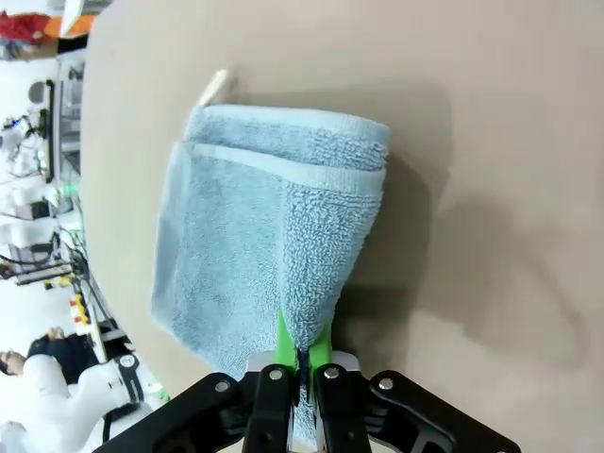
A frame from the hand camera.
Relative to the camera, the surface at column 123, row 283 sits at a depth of 51.1 centimeters.
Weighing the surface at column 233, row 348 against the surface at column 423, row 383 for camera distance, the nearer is the surface at column 423, row 383.
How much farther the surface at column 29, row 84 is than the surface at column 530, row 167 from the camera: 239.2 centimeters.
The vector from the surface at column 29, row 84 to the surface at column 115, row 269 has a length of 361.3 centimeters.
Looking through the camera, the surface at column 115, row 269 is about 53.0 centimeters away.
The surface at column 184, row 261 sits 21.7 centimeters from the camera.
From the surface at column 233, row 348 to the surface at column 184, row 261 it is 6.6 centimeters.
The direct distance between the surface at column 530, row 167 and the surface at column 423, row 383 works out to 11.4 centimeters.
